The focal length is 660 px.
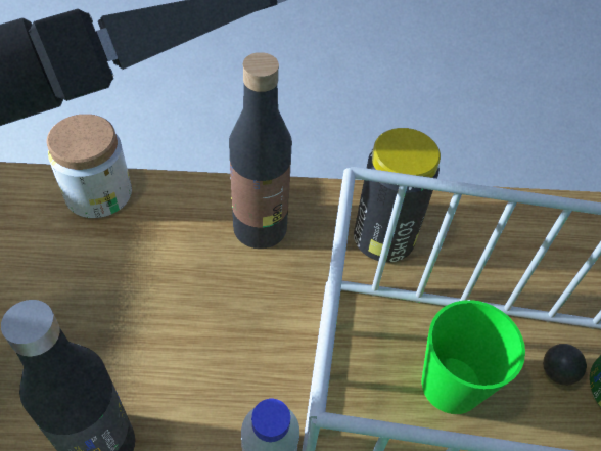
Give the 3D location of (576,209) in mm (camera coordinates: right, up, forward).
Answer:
(227, 13, 536)

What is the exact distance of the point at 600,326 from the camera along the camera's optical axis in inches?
26.59

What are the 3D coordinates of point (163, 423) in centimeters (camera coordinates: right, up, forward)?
(-12.5, -18.0, 60.4)

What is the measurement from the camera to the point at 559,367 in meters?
0.62

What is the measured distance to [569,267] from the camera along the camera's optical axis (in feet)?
2.39

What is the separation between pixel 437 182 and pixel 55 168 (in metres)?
0.39

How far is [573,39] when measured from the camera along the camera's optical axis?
200.3cm

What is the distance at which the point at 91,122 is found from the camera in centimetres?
68.9

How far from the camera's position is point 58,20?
0.35m

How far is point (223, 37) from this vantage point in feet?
6.29

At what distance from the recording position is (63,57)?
1.161 ft

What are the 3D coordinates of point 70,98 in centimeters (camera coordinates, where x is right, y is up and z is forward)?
(-12.5, 6.9, 36.1)

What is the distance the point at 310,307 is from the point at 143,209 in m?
0.22

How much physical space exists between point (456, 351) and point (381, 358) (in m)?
0.07

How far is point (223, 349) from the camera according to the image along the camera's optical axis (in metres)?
0.65
